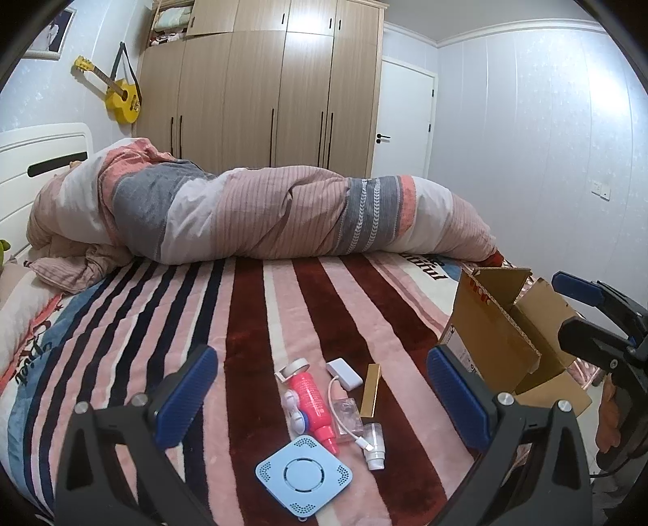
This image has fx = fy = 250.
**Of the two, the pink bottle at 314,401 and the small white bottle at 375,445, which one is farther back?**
The pink bottle

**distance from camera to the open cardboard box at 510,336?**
187 millimetres

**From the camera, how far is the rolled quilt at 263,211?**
559 millimetres

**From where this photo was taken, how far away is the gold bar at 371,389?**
306 millimetres

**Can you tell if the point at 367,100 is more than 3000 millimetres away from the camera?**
No

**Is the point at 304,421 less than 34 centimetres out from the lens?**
Yes

